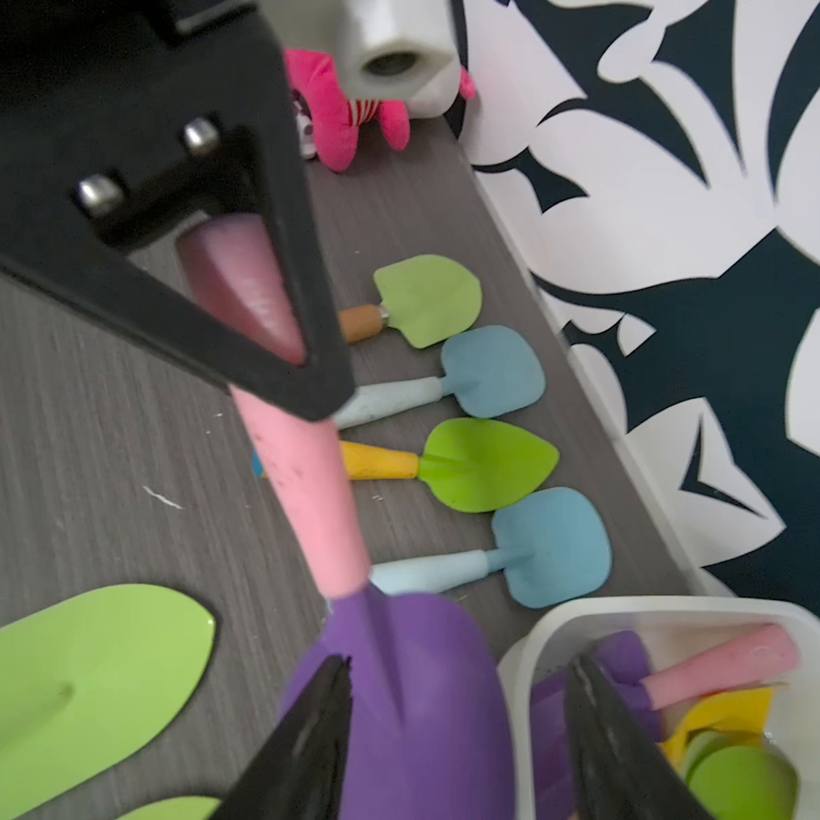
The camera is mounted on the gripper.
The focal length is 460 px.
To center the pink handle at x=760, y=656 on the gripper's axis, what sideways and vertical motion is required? Right by 18.2 cm; down by 16.6 cm.
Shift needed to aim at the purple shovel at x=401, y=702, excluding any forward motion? Left by 2.1 cm; down by 5.5 cm.
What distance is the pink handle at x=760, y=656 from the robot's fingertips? 27.9 cm.
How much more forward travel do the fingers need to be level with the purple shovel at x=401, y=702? 3.0 cm.
